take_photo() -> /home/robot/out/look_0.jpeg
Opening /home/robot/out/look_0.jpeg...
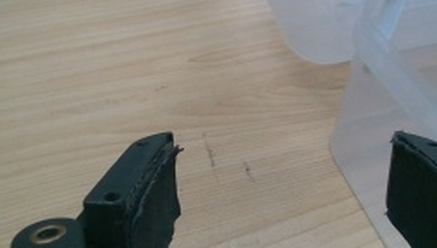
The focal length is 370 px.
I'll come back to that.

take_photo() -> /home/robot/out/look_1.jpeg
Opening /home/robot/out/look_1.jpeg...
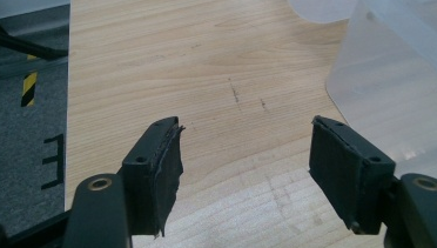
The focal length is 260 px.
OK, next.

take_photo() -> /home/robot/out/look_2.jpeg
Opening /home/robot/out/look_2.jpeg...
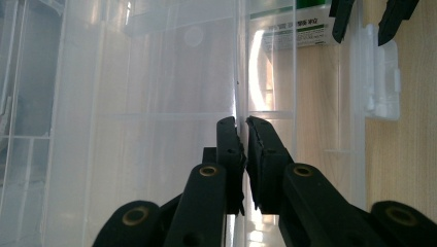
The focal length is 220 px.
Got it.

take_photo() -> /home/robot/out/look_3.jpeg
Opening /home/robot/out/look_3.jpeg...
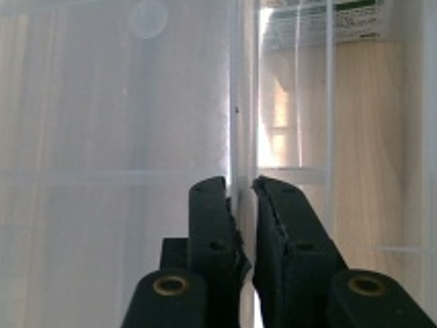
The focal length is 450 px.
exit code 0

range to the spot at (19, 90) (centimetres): 24.5
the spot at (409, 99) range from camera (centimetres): 26.0
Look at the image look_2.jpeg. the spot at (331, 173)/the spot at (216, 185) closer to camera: spot at (216, 185)
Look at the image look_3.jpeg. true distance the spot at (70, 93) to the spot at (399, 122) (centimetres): 18.3
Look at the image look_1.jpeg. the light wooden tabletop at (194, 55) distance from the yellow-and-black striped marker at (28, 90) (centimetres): 109.0
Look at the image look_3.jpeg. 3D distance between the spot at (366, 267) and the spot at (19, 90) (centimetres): 21.8
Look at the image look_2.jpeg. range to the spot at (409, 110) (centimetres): 22.2
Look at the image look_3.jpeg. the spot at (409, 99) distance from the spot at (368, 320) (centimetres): 22.1
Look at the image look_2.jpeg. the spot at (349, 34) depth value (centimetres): 16.7
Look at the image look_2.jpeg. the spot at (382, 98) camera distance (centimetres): 18.4
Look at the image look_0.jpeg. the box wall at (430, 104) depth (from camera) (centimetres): 14.6
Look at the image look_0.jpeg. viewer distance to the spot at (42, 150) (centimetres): 26.3
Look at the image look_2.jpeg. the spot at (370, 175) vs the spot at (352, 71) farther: spot at (370, 175)
